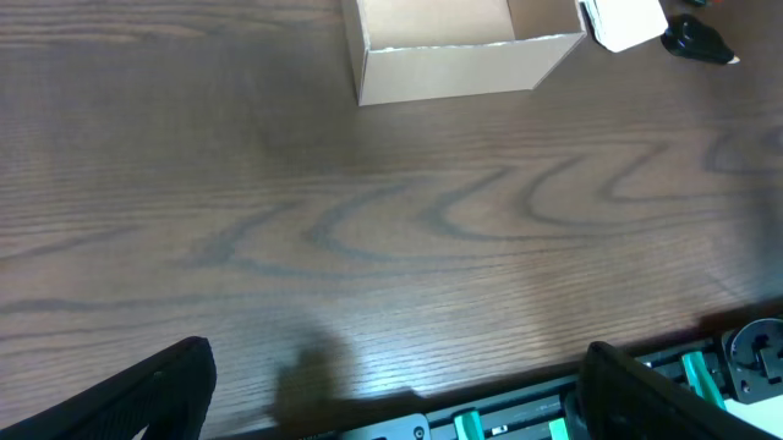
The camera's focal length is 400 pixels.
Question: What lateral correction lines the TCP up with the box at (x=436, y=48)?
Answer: right 32 millimeters

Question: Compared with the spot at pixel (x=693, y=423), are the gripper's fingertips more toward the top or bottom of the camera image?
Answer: top

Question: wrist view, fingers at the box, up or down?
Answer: up

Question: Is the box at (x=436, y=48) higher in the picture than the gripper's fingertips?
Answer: yes

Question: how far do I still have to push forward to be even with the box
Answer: approx. 266 millimeters

